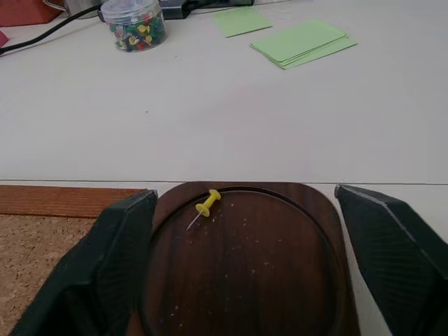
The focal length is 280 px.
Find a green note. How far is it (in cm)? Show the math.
Location: (241, 20)
Endpoints: (218, 25), (260, 15)
Apparent span = sqrt((260 - 218)^2 + (25 - 15)^2) = 43 px
Real span ≈ 5.6 cm
Depth = focal length * real span / apparent span = 280 * 5.6 / 43 = 36.5 cm
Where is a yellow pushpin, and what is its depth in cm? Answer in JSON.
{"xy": [203, 208], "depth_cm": 14.0}
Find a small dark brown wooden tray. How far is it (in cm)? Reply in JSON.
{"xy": [259, 269], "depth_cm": 12.1}
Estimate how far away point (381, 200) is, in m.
0.08
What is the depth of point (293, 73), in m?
0.24
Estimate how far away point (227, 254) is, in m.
0.13
